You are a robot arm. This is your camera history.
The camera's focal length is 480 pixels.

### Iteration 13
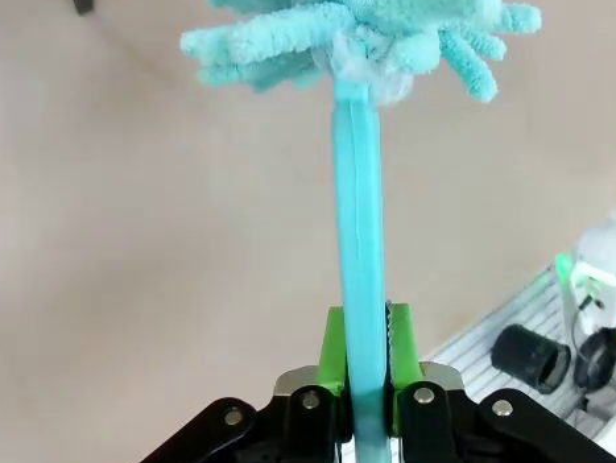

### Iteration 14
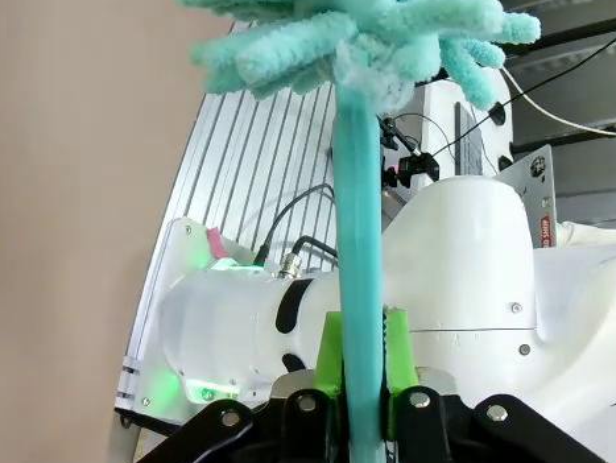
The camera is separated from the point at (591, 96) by two hundred seventy centimetres.
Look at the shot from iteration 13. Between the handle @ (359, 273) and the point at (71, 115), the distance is twenty-five centimetres.
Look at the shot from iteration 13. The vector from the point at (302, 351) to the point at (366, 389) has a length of twenty-seven centimetres.
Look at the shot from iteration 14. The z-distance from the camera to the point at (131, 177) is thirty-eight centimetres.
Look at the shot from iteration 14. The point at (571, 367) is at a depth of twenty-nine centimetres.
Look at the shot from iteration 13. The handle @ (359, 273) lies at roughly eleven centimetres from the camera.
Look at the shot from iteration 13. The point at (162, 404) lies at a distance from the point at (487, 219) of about thirty-four centimetres.
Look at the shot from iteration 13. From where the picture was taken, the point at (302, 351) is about thirty-nine centimetres away.
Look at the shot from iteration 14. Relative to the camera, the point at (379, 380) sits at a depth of eleven centimetres.
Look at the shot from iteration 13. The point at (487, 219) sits forty-four centimetres from the camera.
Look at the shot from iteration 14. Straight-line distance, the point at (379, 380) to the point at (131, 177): thirty-two centimetres.
